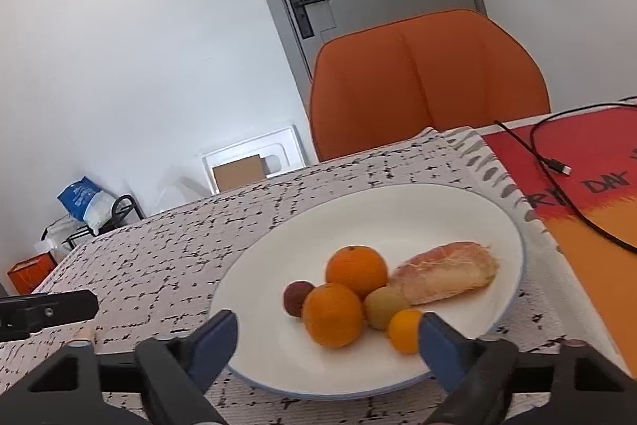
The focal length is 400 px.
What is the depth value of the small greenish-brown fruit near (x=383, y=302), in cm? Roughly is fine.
About 23 centimetres.
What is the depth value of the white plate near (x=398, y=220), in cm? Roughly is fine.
About 31 centimetres.
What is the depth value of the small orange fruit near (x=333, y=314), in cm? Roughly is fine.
About 22 centimetres.
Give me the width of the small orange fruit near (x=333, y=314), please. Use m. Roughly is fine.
0.04 metres wide.
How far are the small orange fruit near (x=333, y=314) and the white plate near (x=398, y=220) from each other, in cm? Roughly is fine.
Around 12 centimetres, point to point.
